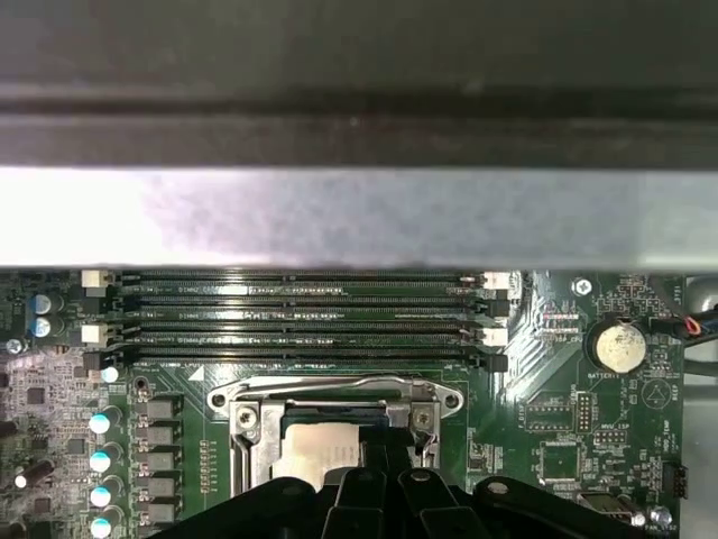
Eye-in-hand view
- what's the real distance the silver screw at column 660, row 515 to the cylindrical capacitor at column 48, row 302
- 264 mm
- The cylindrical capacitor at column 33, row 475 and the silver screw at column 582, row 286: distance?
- 233 mm
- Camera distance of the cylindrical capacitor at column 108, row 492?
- 174 mm
